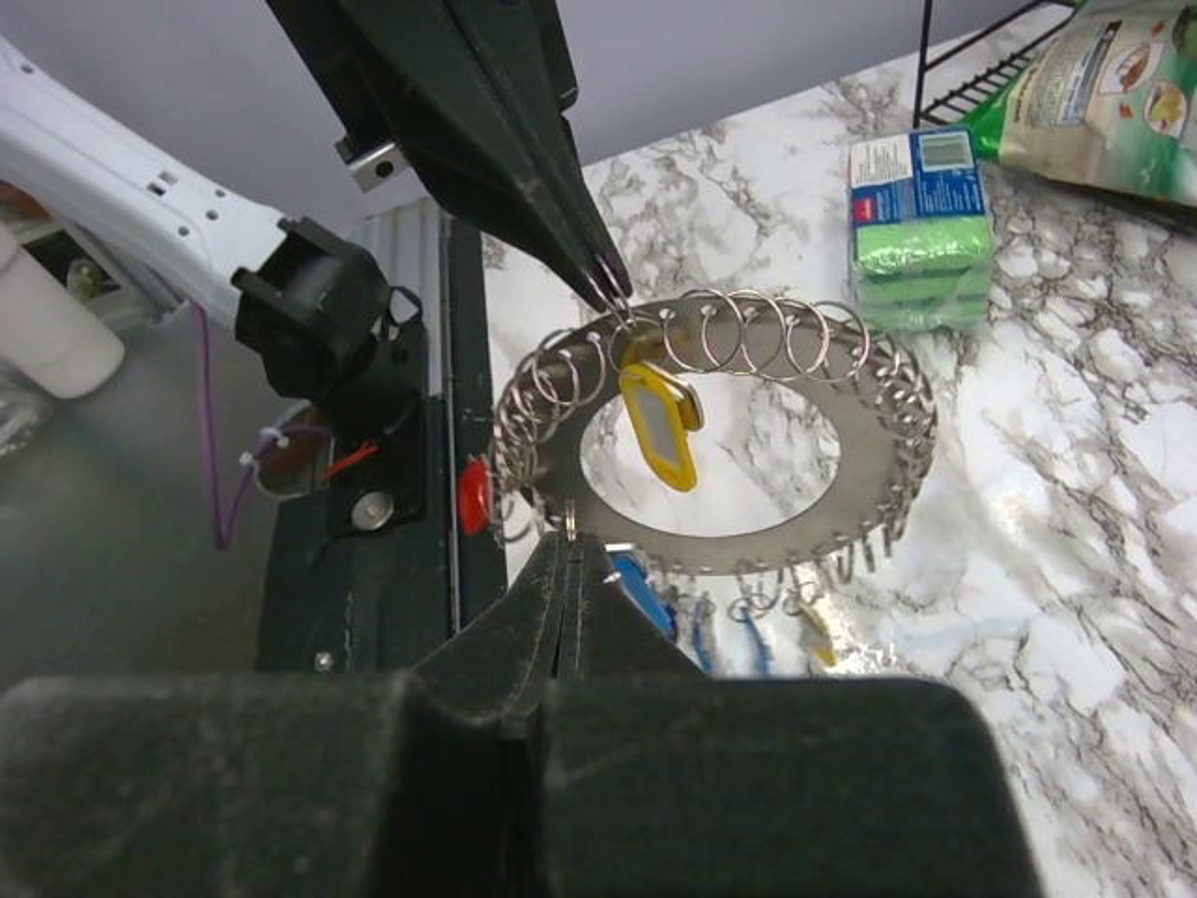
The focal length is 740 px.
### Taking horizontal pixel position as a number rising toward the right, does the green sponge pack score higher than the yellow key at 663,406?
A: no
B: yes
B: yes

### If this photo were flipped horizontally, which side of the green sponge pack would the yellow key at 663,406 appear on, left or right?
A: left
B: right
B: right

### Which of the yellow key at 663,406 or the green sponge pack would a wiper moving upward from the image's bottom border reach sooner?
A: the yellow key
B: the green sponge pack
A: the yellow key

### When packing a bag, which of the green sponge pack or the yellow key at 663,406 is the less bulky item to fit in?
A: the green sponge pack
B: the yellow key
B: the yellow key

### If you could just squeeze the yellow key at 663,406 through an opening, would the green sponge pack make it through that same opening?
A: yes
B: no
B: no

